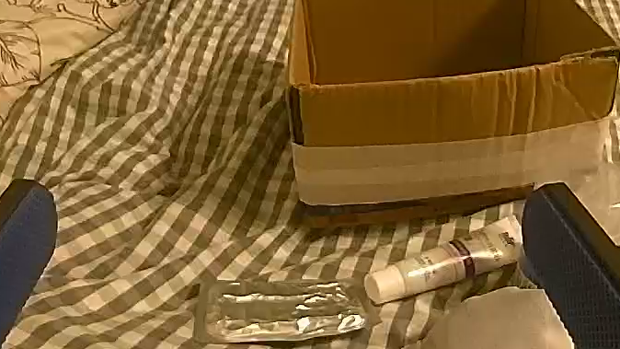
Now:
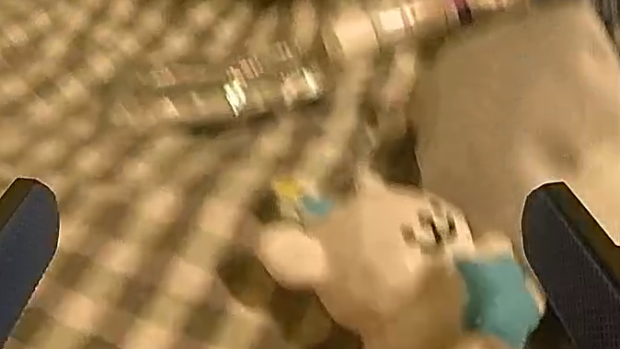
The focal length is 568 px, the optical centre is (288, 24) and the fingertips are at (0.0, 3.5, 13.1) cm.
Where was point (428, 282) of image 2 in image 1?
out of view
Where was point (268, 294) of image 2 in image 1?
out of view
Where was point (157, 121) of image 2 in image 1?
[245, 335]
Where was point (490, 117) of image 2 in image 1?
out of view
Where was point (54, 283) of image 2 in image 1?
out of view
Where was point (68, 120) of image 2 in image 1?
[164, 316]
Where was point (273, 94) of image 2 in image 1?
[330, 324]
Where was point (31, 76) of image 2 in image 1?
[129, 274]
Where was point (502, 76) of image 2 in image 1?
[490, 336]
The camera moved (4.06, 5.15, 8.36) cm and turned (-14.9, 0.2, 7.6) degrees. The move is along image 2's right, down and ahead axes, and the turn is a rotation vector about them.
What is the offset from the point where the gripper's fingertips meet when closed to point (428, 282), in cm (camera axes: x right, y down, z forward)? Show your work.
Same point in image 1: out of view, so can't triangulate
Estimated depth ~ 11.5 cm
Right of the camera ~ 3.2 cm
Down from the camera ~ 5.8 cm
From the fingertips = (right, down, depth) - fingertips = (3.2, 5.8, 11.5) - (0.0, 3.5, 13.1) = (3.2, 2.3, -1.6) cm
Would closing now pinch that exact spot? maybe
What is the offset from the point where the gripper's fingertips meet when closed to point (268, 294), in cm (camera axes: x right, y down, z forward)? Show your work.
Same point in image 1: out of view, so can't triangulate
Estimated depth ~ 13.6 cm
Right of the camera ~ -0.5 cm
Down from the camera ~ 7.0 cm
From the fingertips = (right, down, depth) - fingertips = (-0.5, 7.0, 13.6) - (0.0, 3.5, 13.1) = (-0.5, 3.5, 0.5) cm
Would closing now pinch that exact spot? no
